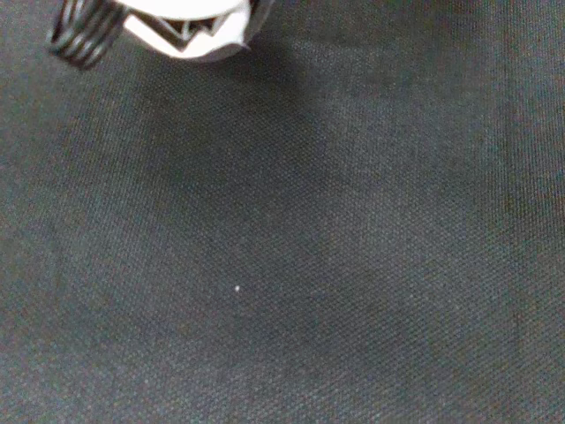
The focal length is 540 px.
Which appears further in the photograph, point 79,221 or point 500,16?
point 500,16

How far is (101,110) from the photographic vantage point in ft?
0.383

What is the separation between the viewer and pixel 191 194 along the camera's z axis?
111 mm

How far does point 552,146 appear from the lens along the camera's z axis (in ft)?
0.398

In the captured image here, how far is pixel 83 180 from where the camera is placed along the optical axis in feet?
0.362

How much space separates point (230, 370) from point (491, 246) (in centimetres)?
5.8

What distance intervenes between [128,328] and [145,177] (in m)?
0.031

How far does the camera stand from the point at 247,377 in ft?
0.322

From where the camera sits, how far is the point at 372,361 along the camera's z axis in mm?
101

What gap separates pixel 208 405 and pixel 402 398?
0.035 m

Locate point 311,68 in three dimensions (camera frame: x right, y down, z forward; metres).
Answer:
(0.006, -0.033, 0.125)

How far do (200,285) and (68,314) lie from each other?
24mm

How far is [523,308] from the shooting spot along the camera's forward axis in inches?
4.20

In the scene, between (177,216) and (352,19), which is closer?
(177,216)

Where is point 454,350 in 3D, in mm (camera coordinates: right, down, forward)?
(32, 26, 103)

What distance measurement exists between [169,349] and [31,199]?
0.136 ft

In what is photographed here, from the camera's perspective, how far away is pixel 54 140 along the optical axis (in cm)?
11.3

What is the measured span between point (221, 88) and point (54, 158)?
3.8 centimetres

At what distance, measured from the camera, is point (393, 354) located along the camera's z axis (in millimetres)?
102

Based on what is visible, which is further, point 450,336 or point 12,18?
point 12,18

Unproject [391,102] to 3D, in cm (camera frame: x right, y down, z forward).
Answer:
(2.4, -2.5, 12.3)
